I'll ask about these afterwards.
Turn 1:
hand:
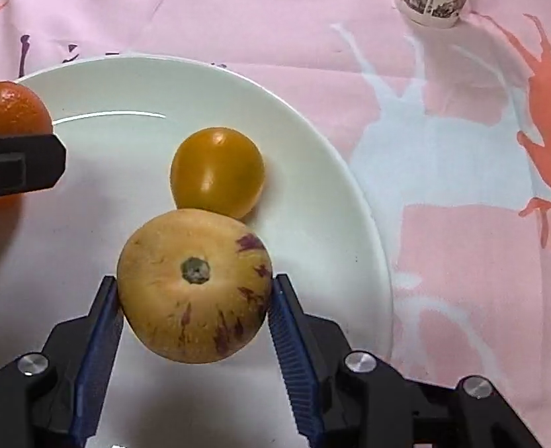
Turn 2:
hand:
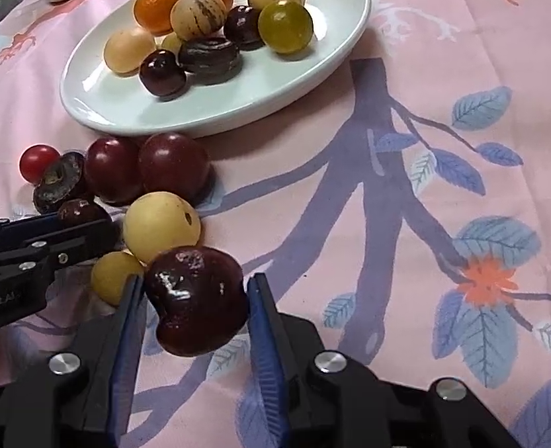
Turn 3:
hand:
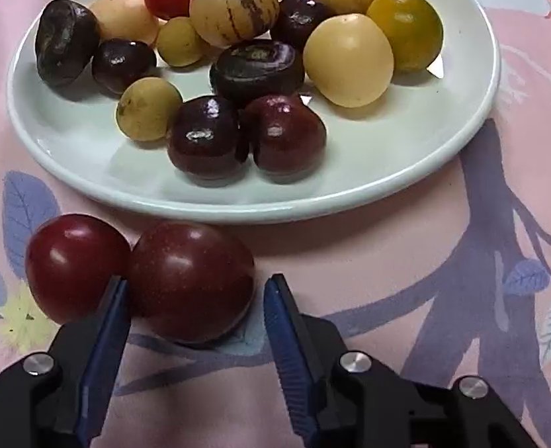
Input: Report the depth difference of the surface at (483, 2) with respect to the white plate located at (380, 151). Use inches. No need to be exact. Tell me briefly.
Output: About 3 in further away.
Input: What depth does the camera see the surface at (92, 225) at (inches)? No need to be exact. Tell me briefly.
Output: Depth: 5 in.
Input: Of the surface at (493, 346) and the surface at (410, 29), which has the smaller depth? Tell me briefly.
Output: the surface at (493, 346)
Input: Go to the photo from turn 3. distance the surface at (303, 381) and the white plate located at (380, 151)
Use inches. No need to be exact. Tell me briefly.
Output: Around 4 in.
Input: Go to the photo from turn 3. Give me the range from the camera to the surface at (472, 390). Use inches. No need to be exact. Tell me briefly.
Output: I'd estimate 3 in.
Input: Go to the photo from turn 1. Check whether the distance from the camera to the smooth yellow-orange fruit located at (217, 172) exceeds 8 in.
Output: No
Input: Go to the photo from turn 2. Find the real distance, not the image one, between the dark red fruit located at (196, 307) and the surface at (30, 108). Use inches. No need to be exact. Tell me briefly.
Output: 13 in or so.
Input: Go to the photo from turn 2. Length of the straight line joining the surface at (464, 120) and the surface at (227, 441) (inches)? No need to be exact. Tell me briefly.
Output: I get 8 in.
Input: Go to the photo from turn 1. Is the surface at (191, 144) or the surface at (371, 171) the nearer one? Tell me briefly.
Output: Going with the surface at (191, 144).
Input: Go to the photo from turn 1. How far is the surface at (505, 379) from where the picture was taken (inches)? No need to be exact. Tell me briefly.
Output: Roughly 6 in from the viewpoint.
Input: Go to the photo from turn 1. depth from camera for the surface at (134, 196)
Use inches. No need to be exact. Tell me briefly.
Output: About 7 in from the camera.
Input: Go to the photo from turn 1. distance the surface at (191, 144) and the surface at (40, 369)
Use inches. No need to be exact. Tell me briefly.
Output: Somewhere around 4 in.
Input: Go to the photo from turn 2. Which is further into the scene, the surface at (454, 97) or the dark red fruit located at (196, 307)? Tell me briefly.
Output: The surface at (454, 97) is the more distant one.
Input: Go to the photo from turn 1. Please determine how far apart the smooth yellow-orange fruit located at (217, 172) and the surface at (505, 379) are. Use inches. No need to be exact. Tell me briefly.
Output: Roughly 6 in in a straight line.
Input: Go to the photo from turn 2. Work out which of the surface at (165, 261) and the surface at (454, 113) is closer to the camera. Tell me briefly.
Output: The surface at (165, 261), it seems.
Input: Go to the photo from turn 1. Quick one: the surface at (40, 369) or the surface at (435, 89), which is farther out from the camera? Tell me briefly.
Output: The surface at (435, 89), it's more distant.
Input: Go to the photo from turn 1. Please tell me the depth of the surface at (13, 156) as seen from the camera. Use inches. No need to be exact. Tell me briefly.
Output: Estimated at 4 in.
